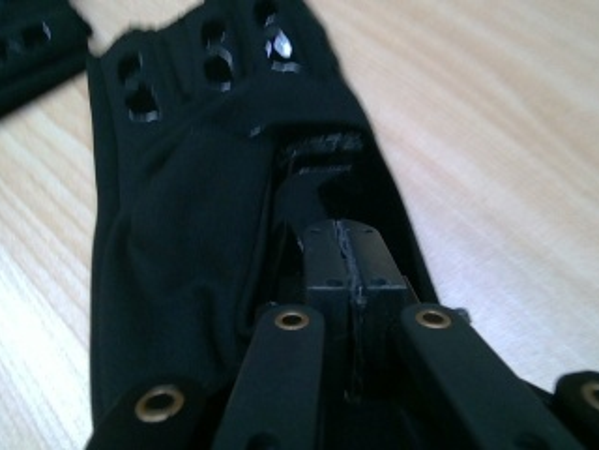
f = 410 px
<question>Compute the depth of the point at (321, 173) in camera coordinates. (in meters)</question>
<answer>0.140 meters from the camera.</answer>
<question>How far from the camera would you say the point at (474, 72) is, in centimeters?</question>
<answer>17.1 centimeters from the camera.</answer>
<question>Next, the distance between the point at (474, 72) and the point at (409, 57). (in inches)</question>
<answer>Approximately 1.1 inches.</answer>
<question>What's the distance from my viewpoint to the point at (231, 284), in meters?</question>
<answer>The depth is 0.114 meters.</answer>
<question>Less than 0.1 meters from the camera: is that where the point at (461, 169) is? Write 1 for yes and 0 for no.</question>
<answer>0</answer>
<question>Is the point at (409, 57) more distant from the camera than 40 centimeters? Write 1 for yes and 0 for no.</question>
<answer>0</answer>
